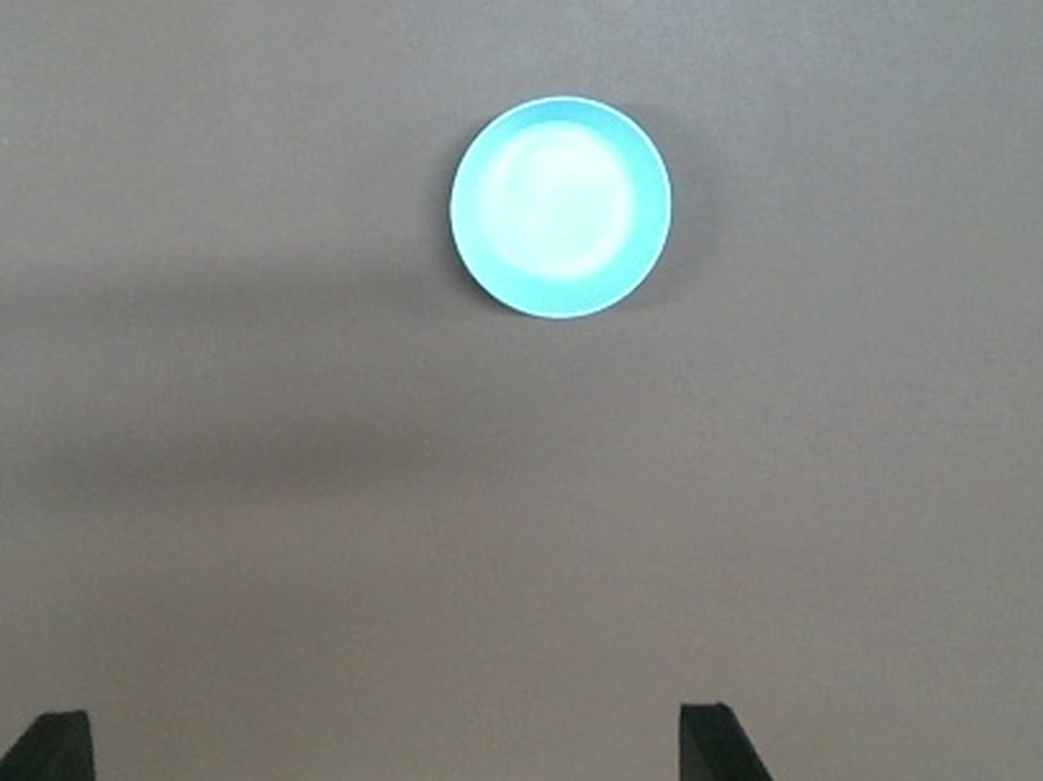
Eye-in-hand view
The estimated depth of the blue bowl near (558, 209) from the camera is 0.583 metres.
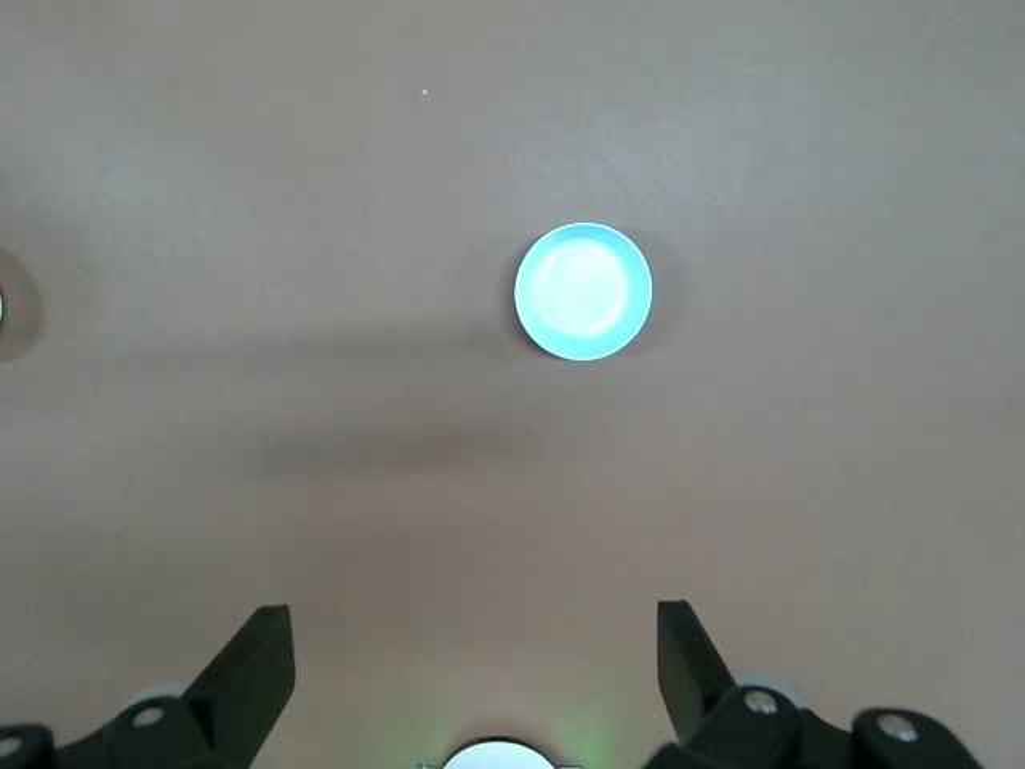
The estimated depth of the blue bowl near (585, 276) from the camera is 0.579 metres.
